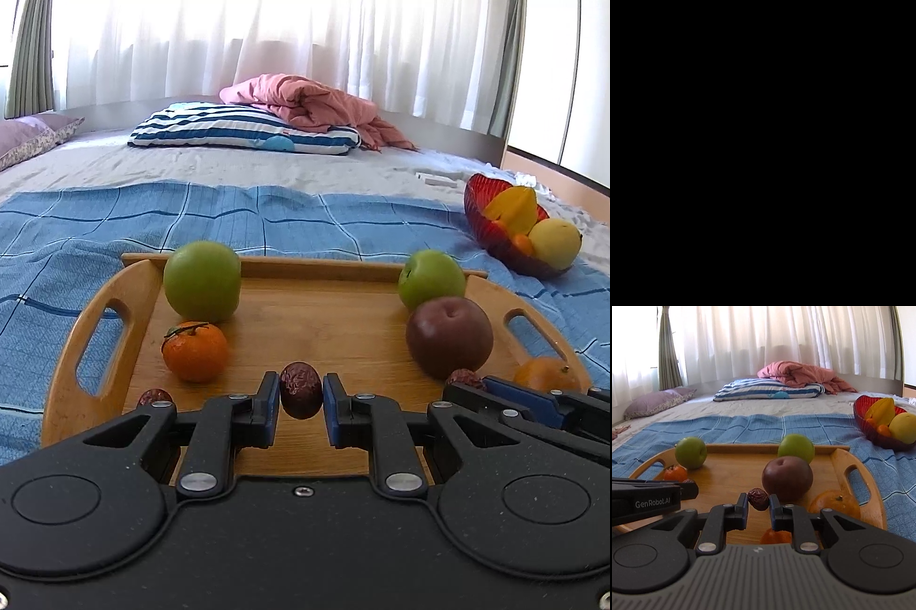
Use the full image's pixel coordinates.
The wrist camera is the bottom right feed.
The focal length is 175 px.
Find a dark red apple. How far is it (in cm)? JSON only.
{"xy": [787, 478], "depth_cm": 19.9}
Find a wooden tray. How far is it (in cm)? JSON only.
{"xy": [735, 469], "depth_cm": 29.0}
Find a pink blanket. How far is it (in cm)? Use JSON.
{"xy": [798, 374], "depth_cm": 95.1}
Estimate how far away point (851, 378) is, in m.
1.325
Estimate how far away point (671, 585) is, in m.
0.035
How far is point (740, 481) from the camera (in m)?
0.262
